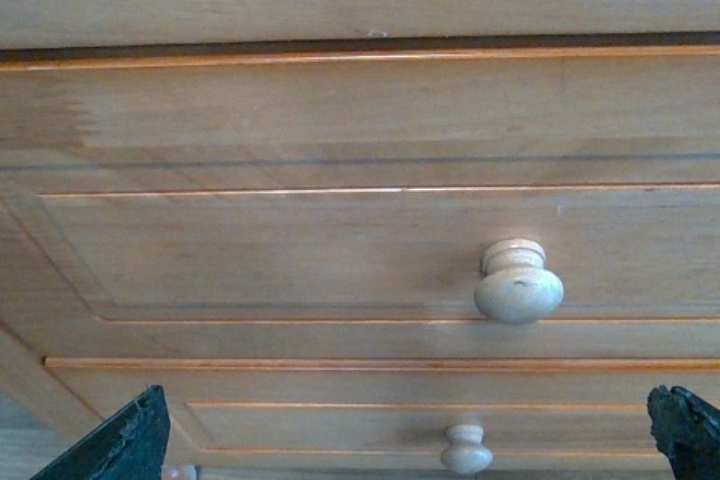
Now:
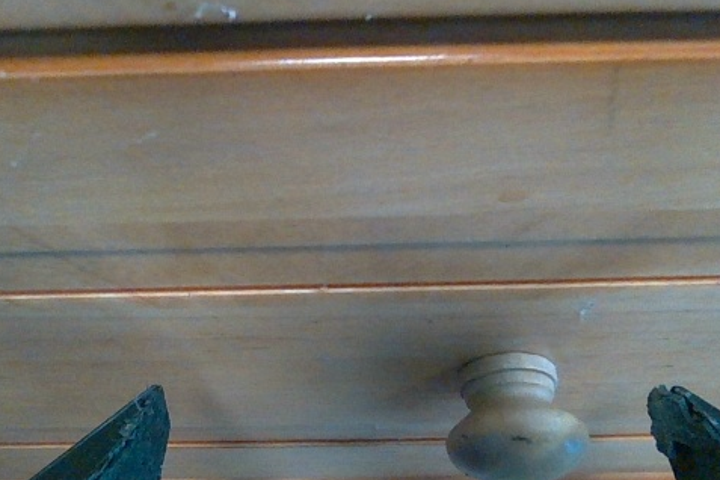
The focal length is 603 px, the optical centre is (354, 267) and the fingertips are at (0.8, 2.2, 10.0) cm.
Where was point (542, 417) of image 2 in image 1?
[534, 271]
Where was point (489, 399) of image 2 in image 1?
[500, 264]
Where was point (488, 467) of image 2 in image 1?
[499, 306]
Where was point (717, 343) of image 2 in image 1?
[645, 233]
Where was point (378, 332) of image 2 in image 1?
[432, 221]
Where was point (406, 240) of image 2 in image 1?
[456, 155]
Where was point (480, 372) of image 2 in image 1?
[496, 250]
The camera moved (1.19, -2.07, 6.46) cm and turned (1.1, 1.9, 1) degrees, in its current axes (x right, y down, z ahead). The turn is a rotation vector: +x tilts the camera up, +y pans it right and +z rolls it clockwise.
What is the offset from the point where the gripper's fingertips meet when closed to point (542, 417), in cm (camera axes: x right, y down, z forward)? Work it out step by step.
Same point in image 1: (534, 271)
Lens distortion: small
With the camera's turn undone = (534, 271) rotated by (-1.1, -1.9, -1) degrees = (513, 280)
Parallax in y = 280 - 417 = -137 px
Pixels from centre = 280 - 267 = 13 px
Depth = (focal length * move down - pixels from centre * move ahead) / parallax = (603 * (-2.07) - 13 * 6.46) / (-137) = (-1248.21 - 83.98) / (-137) = -1332.19 / (-137) = 9.7 cm
Right of the camera = (x - centre x) * depth / focal length = (542 - 354) * 9.7 / 603 = 3.0 cm
Down from the camera = (y - centre y) * depth / focal length = (417 - 267) * 9.7 / 603 = 2.4 cm
Offset = (right, down, depth) - fingertips = (3.0, 2.4, 9.7) - (0.8, 2.2, 10.0) = (2.2, 0.2, -0.3) cm
Is that point where the fingertips would close? maybe
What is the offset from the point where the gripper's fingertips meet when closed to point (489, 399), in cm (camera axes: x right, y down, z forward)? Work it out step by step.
Same point in image 1: (500, 264)
Lens distortion: small
With the camera's turn undone = (500, 264) rotated by (-1.1, -1.9, -1) degrees = (479, 273)
Parallax in y = 273 - 399 = -126 px
Pixels from centre = 273 - 267 = 6 px
Depth = (focal length * move down - pixels from centre * move ahead) / parallax = (603 * (-2.07) - 6 * 6.46) / (-126) = (-1248.21 - 38.76) / (-126) = -1286.97 / (-126) = 10.2 cm
Right of the camera = (x - centre x) * depth / focal length = (489 - 354) * 10.2 / 603 = 2.3 cm
Down from the camera = (y - centre y) * depth / focal length = (399 - 267) * 10.2 / 603 = 2.2 cm
Offset = (right, down, depth) - fingertips = (2.3, 2.2, 10.2) - (0.8, 2.2, 10.0) = (1.5, 0.0, 0.2) cm
Is that point where the fingertips would close? yes
